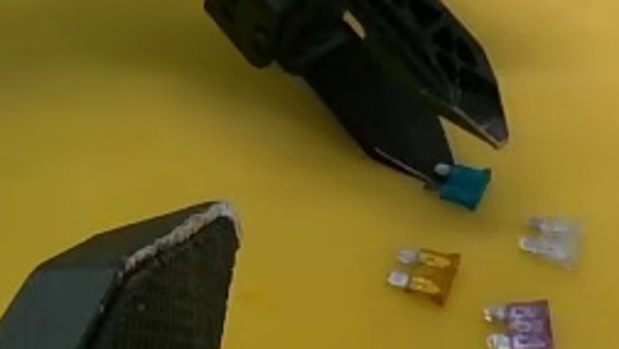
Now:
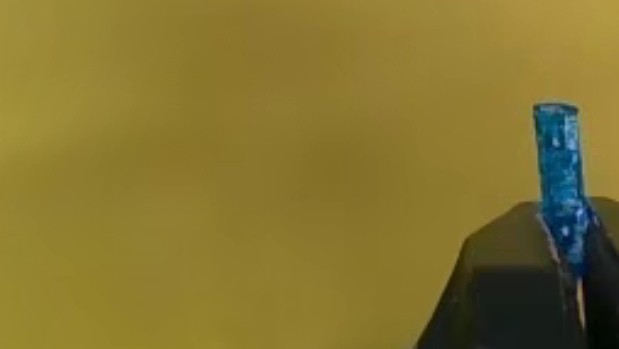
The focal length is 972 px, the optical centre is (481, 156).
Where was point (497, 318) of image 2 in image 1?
on the gripper
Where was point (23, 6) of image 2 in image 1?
out of view
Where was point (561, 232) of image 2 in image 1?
on the gripper
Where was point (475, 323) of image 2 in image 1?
on the gripper
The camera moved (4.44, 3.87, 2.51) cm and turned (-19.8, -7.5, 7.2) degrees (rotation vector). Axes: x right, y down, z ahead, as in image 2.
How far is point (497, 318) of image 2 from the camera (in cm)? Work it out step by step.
Same point in image 1: it moves with the camera, so can't triangulate
Depth by eye ≈ 7.1 cm
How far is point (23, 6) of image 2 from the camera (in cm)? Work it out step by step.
Same point in image 1: out of view, so can't triangulate
Depth by eye ≈ 21.7 cm
